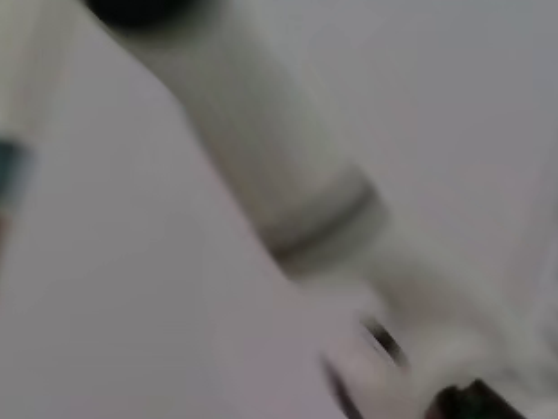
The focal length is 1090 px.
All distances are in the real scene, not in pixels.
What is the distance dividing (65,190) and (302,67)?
195mm

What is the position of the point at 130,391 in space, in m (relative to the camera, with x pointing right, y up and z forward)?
(-0.109, -0.134, 0.804)

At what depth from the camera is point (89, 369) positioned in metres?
0.808

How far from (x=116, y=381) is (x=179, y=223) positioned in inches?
4.99

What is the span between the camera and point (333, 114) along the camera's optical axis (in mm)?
778

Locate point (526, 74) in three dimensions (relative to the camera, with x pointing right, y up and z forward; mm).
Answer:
(172, 94, 762)

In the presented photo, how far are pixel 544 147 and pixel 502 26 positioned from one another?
8.9 centimetres

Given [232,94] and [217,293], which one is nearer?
[232,94]

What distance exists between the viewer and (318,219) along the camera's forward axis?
40.0 cm

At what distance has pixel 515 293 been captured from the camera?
76.8 cm

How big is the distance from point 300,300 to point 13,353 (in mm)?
218

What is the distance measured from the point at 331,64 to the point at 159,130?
0.435 ft

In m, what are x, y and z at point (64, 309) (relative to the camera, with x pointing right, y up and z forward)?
(-0.158, -0.074, 0.809)

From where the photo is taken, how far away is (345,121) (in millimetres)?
778

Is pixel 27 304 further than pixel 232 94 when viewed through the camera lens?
Yes

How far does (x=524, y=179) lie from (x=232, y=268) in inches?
8.57

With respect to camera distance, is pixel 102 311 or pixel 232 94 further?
pixel 102 311

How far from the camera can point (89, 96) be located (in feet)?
2.629

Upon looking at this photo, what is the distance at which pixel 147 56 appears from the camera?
386mm

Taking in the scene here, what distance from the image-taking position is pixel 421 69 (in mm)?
770

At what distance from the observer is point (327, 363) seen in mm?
784
